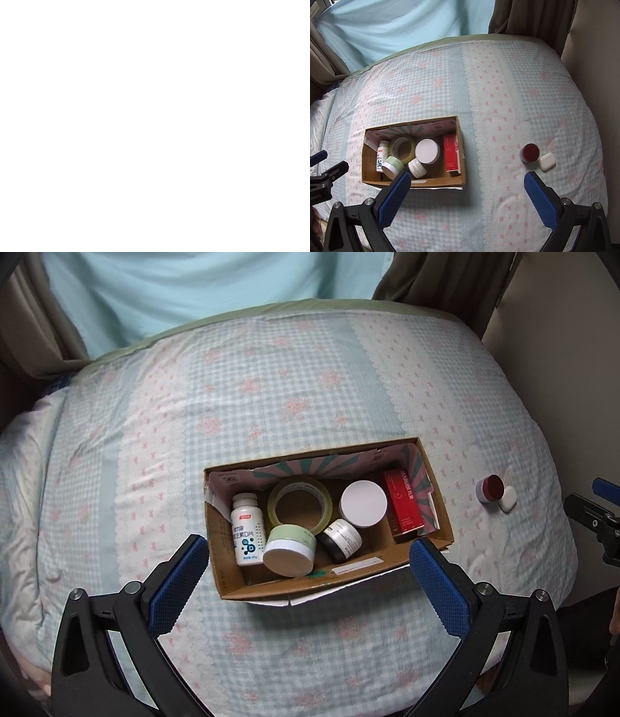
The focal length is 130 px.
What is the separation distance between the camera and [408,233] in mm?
287

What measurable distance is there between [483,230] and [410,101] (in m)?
0.488

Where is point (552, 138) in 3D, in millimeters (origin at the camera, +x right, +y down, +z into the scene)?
(272, 36, 351)

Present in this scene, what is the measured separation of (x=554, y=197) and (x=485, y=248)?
34.3 centimetres

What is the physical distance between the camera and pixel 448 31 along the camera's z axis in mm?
737

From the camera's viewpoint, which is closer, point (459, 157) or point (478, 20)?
point (459, 157)

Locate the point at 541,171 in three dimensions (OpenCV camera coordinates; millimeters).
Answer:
(217, 126, 321)

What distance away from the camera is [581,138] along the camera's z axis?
12.93 inches

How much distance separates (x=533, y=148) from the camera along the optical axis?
1.044ft

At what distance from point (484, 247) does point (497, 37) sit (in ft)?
2.812

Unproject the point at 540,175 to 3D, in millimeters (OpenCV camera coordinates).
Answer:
(214, 136, 317)

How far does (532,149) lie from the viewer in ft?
1.041

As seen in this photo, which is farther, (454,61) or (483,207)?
(454,61)

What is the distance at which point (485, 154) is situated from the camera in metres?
0.364

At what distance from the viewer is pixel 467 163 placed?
1.185 ft

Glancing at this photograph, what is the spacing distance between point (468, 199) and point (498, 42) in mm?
650

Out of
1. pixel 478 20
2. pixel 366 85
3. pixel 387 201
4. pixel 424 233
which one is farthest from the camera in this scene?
pixel 478 20

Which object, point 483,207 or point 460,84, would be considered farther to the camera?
point 460,84

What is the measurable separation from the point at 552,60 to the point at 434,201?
0.733 metres

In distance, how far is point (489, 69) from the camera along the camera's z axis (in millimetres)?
475

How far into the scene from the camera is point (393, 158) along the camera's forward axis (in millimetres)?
332

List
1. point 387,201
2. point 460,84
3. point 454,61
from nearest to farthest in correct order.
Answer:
point 387,201
point 460,84
point 454,61

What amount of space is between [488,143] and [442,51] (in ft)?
1.525
